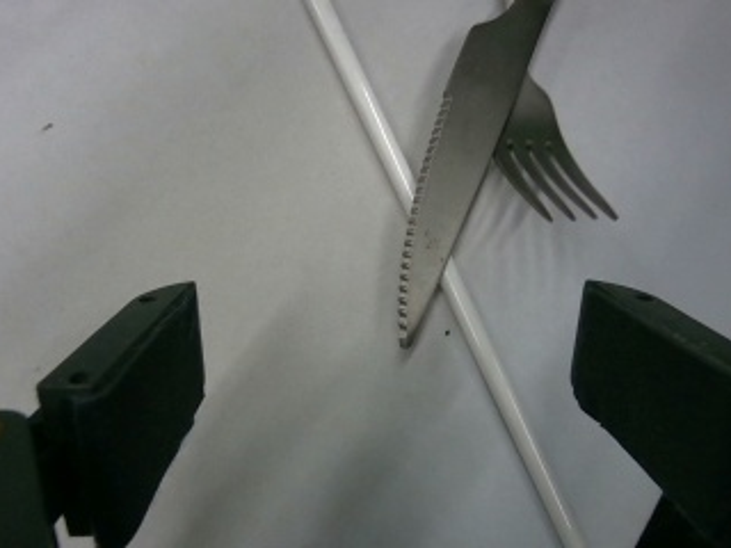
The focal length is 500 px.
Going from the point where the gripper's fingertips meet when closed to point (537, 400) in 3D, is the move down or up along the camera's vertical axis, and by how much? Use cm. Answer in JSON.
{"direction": "down", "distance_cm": 2.6}

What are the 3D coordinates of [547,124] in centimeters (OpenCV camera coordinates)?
(5.4, -4.5, 15.0)

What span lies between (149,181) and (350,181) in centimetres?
5.6

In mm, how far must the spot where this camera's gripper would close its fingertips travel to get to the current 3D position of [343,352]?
23

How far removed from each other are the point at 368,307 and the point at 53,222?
88mm

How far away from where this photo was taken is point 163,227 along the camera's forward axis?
133 millimetres

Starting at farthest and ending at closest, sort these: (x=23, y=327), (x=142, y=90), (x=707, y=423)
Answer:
(x=142, y=90) > (x=23, y=327) > (x=707, y=423)

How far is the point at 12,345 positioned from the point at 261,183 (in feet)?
0.25

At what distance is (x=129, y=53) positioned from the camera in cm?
14.5

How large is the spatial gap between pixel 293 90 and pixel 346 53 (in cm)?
2.1

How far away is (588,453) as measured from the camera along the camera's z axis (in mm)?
130

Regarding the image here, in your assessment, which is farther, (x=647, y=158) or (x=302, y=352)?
(x=647, y=158)

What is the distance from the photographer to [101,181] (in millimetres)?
134

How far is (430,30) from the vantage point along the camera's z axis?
159 millimetres

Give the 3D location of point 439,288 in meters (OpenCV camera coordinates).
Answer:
(0.020, 0.004, 0.136)

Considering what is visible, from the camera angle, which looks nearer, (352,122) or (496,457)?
(496,457)

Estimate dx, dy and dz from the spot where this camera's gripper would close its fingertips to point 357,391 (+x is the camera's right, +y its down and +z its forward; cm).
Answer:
(-0.8, 2.3, 1.4)

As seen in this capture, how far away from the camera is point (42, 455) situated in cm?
6.0

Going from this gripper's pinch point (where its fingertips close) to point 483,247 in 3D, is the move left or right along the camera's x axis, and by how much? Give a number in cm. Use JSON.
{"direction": "right", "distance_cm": 2.7}

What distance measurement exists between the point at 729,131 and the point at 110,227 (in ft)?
0.62

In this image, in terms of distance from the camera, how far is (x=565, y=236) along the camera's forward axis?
14.5 cm

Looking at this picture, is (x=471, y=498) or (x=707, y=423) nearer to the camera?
(x=707, y=423)

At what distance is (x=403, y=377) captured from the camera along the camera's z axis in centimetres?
12.9

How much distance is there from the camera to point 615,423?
0.286ft

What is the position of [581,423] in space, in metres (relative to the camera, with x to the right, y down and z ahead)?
(0.057, 0.039, 0.132)

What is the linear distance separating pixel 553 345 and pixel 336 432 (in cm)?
6.3

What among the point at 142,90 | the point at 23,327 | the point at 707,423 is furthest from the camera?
the point at 142,90
